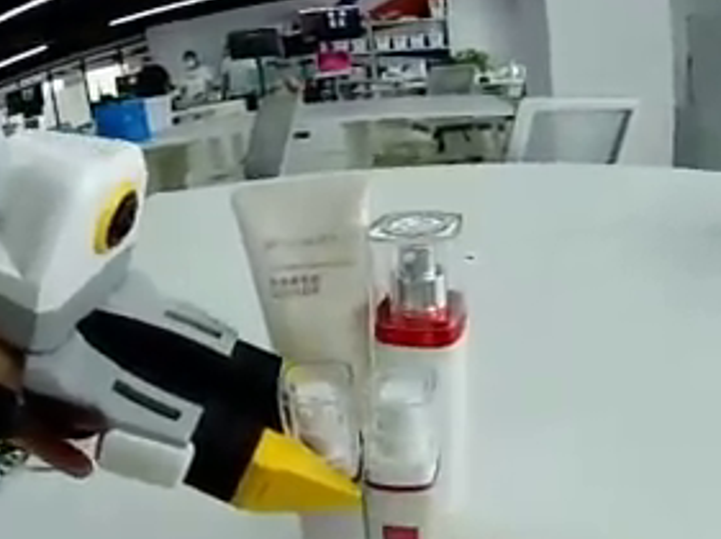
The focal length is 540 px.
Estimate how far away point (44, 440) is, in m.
0.201
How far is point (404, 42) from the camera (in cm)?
504.8
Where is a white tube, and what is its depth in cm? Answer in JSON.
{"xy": [301, 222], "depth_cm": 22.7}
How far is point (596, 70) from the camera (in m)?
2.099
